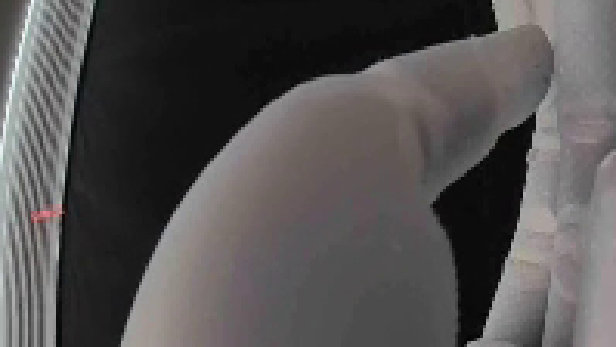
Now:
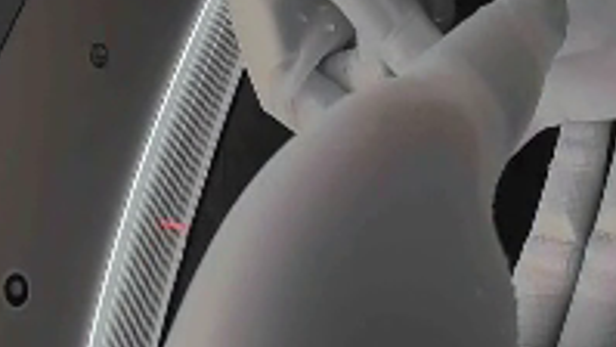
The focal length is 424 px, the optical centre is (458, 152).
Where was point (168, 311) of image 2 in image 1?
[58, 313]
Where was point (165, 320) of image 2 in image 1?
[56, 324]
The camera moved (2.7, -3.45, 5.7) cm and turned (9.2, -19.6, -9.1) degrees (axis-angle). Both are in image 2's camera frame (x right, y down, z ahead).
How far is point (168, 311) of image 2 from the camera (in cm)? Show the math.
In image 1: (58, 313)
Lens distortion: too large to triangulate
Depth by eye ≈ 100.5 cm
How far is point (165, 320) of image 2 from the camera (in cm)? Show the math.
In image 1: (56, 324)
Lens distortion: too large to triangulate
Depth by eye ≈ 98.9 cm
